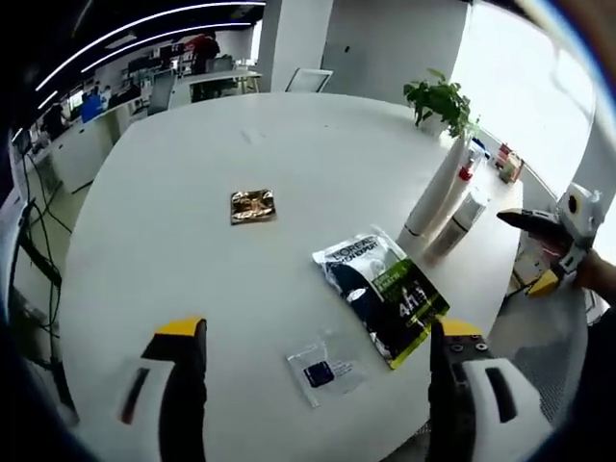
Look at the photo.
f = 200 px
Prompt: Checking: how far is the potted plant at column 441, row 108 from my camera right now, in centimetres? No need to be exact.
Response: Relative to the camera, the potted plant at column 441, row 108 sits at a depth of 65 centimetres.

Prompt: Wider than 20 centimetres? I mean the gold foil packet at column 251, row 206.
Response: No.

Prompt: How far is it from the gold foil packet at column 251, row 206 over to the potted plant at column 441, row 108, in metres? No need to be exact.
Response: Going straight from the gold foil packet at column 251, row 206 to the potted plant at column 441, row 108 covers 0.92 metres.

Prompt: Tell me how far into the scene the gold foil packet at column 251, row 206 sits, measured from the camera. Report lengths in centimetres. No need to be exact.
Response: The gold foil packet at column 251, row 206 lies at roughly 28 centimetres from the camera.

